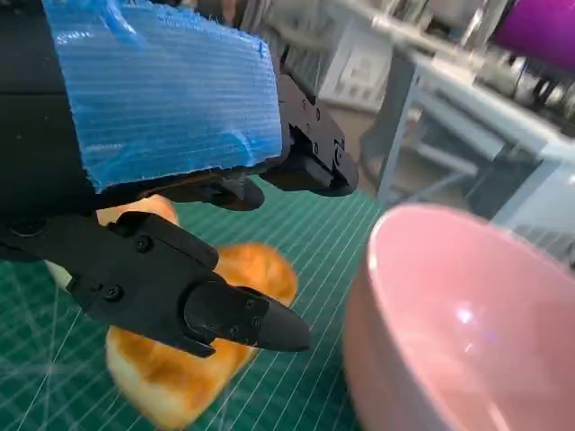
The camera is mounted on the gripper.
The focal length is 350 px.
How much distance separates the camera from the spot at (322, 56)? ~2.782 meters.
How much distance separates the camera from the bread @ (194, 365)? ~0.159 meters.
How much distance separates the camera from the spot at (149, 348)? ~0.155 meters.
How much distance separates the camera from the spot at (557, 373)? ~0.233 meters.
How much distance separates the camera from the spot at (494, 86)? ~1.569 meters.
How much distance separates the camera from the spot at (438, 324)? ~0.255 meters.
